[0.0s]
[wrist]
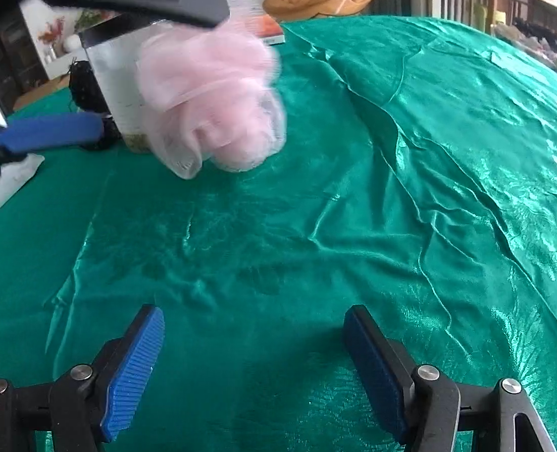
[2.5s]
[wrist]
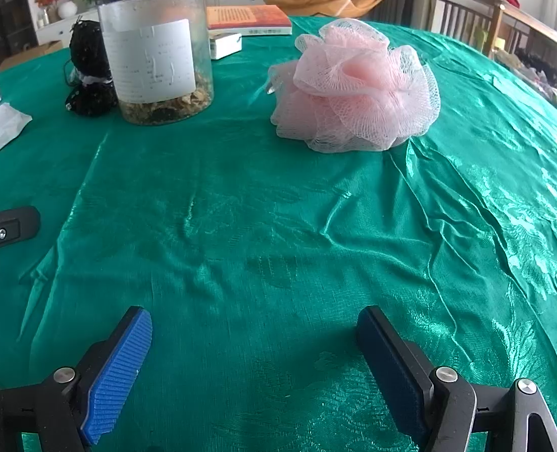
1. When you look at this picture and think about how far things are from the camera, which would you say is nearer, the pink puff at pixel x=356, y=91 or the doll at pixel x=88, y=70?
The pink puff.
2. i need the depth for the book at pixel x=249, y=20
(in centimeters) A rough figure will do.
Close to 39 cm.
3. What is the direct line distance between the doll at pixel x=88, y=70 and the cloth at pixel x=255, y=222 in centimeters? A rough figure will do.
22 cm or so.
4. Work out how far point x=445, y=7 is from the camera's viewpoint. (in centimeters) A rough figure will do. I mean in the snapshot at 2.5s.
161 cm, roughly.
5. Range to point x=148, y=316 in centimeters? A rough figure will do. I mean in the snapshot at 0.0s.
Approximately 10 cm.
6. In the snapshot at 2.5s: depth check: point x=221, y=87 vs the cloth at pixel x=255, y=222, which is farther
Probably point x=221, y=87.
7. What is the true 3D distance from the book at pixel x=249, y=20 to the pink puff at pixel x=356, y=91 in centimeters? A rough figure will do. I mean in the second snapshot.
Best guess: 34 cm.
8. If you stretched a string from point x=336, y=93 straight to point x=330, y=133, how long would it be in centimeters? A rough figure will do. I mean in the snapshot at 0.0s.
I'd say 7 cm.
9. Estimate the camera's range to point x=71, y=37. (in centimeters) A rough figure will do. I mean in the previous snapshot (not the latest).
Close to 210 cm.
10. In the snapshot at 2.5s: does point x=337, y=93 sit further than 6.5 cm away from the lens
Yep
